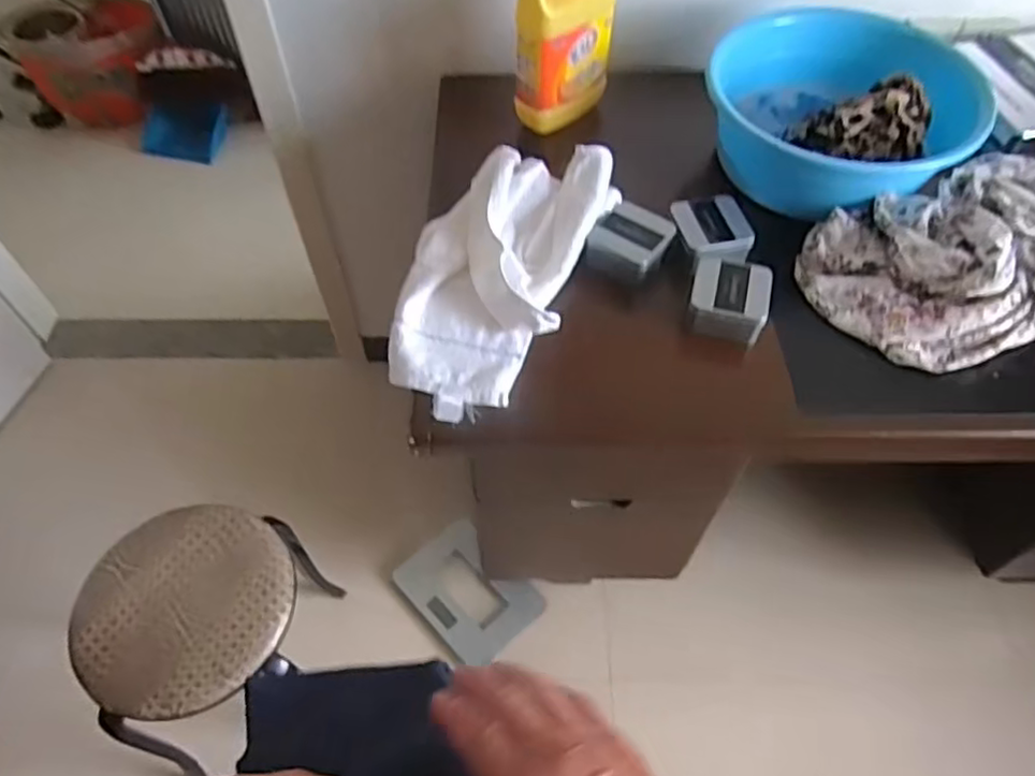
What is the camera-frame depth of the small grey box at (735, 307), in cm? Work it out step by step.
Edges: (737, 260), (722, 340)
Physical size across the view ≈ 9.5 cm
Size in the image = √((737 - 722)² + (340 - 260)²) = 81 px
Focal length ≈ 690 px
Depth = focal length · physical size / size in the image = 690 · 9.5 / 81 = 80.9 cm
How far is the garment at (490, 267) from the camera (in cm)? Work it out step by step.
Edges: (579, 145), (444, 421)
Physical size across the view ≈ 37.1 cm
Size in the image = √((579 - 444)² + (421 - 145)²) = 307 px
Depth = focal length · physical size / size in the image = 690 · 37.1 / 307 = 83.4 cm
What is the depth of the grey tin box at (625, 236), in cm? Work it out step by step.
Edges: (595, 225), (662, 258)
Physical size across the view ≈ 9.4 cm
Size in the image = √((662 - 595)² + (258 - 225)²) = 75 px
Depth = focal length · physical size / size in the image = 690 · 9.4 / 75 = 86.5 cm
